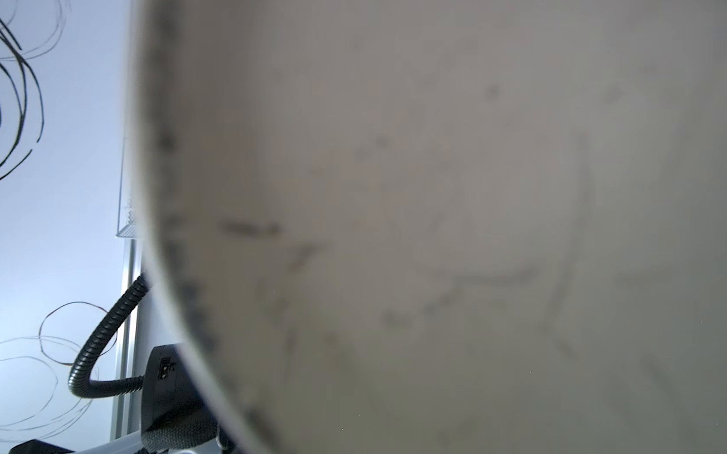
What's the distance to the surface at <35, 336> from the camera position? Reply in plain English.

The surface at <35, 336> appears at a camera distance of 0.525 m.

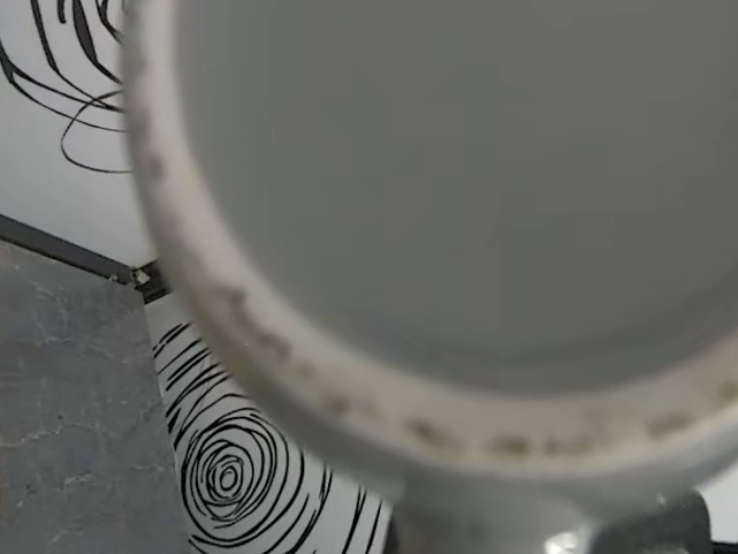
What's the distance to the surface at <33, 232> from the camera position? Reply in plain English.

The surface at <33, 232> appears at a camera distance of 0.748 m.

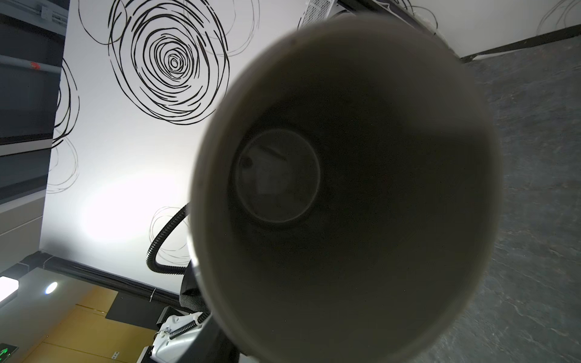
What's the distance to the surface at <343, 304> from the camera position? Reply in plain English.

The surface at <343, 304> appears at a camera distance of 0.073 m.

